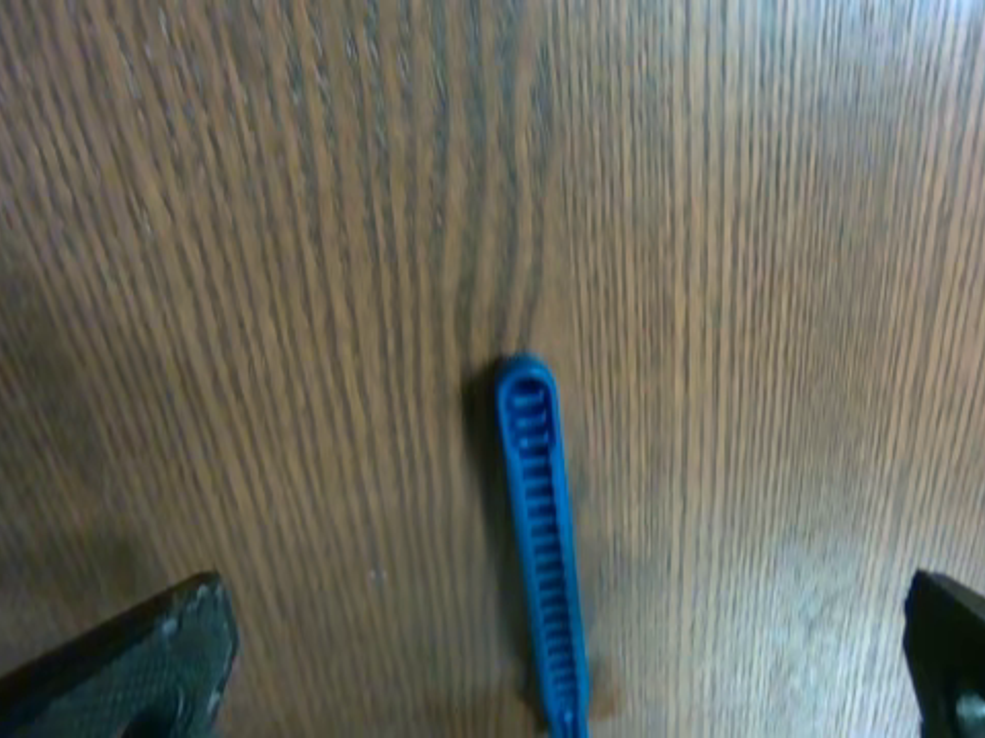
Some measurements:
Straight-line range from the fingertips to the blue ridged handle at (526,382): 4.1 cm.
